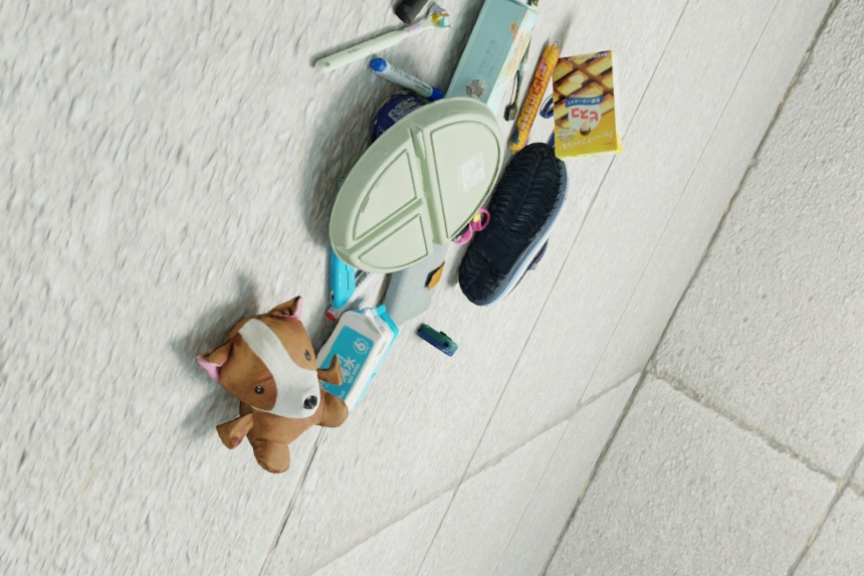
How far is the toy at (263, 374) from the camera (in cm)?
94.6
